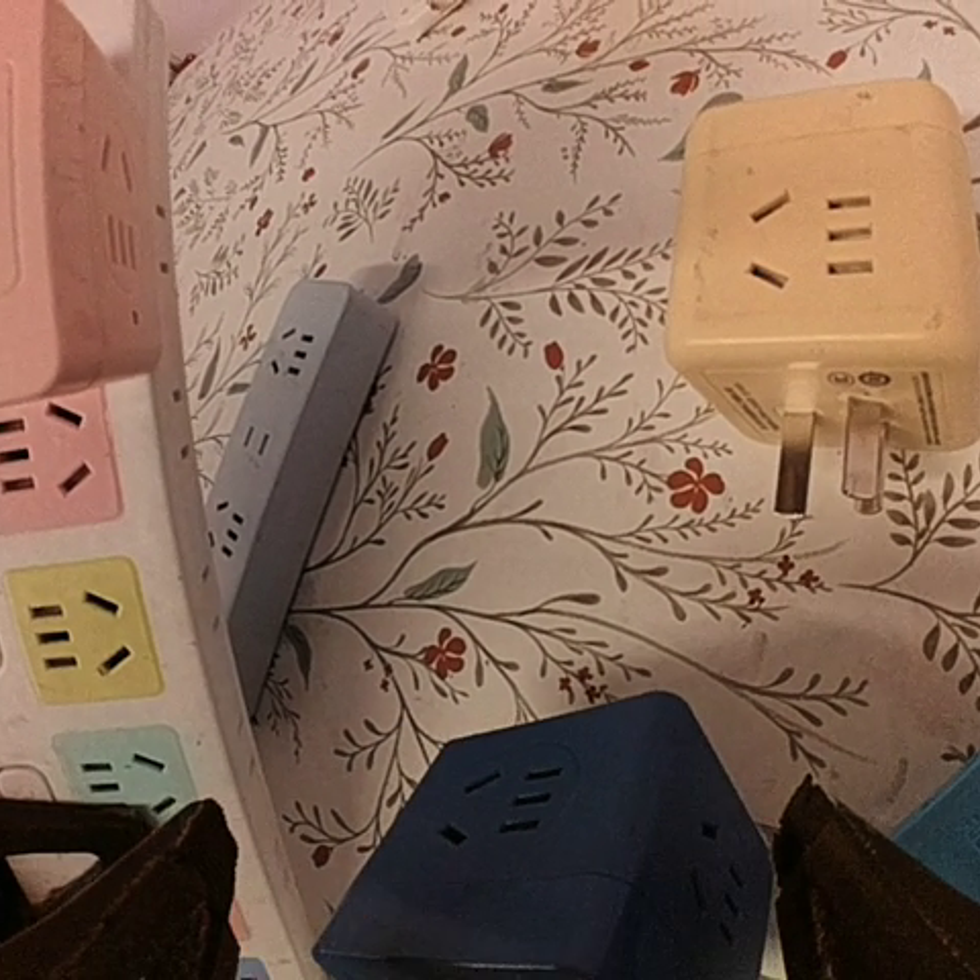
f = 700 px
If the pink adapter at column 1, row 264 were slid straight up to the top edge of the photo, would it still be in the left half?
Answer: yes
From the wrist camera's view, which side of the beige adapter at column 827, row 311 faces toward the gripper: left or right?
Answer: left
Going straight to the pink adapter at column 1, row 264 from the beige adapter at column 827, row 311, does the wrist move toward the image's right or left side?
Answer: left
